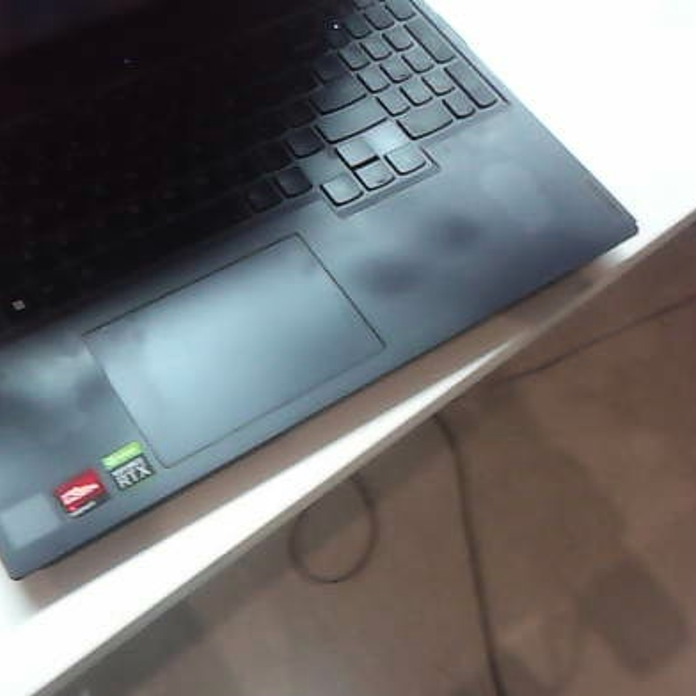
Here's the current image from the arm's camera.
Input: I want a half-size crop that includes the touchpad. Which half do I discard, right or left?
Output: right
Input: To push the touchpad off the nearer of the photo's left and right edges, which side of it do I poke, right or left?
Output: right
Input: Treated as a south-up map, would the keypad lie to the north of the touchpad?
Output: no
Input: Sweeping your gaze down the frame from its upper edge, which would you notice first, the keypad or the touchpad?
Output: the keypad
